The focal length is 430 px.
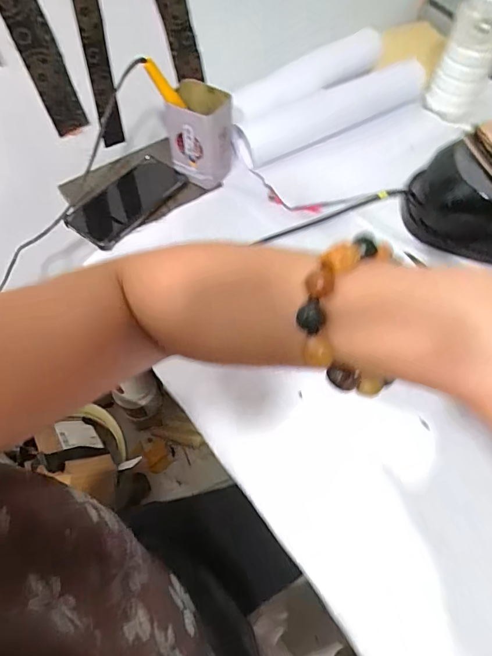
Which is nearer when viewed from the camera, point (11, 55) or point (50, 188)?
point (11, 55)

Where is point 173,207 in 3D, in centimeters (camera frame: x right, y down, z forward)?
(-10.1, -16.7, 59.8)

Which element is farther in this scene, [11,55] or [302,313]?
[11,55]

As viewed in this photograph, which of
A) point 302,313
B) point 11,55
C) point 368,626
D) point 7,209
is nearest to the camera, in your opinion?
point 302,313

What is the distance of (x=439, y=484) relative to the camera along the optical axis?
42.7 cm

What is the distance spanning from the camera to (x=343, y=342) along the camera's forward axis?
18.8 centimetres

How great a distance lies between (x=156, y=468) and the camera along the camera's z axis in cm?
112.8

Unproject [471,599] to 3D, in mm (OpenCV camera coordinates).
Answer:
(201, 242, 383)

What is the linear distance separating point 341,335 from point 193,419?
0.315 meters

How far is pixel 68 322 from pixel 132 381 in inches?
31.11

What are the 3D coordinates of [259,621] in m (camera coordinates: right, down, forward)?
(0.027, 0.616, 0.902)

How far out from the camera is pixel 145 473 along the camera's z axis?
44.06 inches

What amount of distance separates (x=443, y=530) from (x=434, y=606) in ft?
0.215

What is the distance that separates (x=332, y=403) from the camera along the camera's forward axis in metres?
0.457

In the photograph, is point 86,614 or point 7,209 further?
point 7,209

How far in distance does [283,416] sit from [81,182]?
1.421 ft

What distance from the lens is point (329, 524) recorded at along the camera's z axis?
44.1cm

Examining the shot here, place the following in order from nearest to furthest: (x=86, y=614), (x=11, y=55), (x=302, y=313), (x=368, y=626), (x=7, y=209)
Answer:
(x=302, y=313)
(x=86, y=614)
(x=368, y=626)
(x=11, y=55)
(x=7, y=209)

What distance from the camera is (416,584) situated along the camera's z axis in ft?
1.319

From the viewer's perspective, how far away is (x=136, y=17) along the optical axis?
1.909 ft

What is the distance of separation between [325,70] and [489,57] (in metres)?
0.229

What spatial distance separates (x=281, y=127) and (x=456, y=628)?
641mm

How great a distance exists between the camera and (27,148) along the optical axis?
558 millimetres
